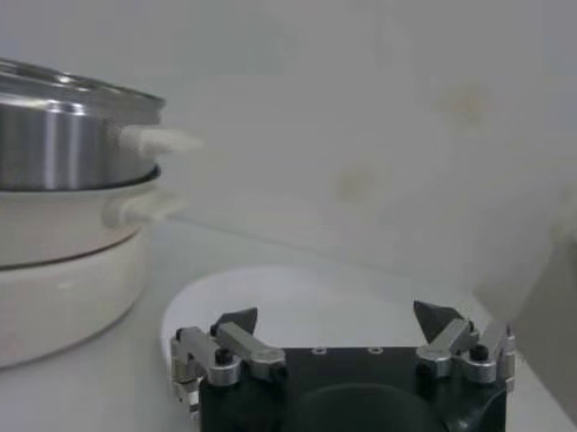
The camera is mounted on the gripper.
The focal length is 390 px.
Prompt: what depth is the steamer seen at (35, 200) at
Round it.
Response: 11 inches.

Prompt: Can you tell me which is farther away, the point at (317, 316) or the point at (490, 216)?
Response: The point at (490, 216).

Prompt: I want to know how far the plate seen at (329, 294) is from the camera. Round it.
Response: 21 inches.

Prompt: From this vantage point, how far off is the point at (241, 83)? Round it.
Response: 27 inches.

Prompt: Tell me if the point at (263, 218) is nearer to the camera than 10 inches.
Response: No.

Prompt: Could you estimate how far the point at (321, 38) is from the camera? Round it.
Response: 25 inches.

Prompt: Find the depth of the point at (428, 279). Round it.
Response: 28 inches.

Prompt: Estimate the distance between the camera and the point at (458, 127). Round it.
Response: 25 inches.

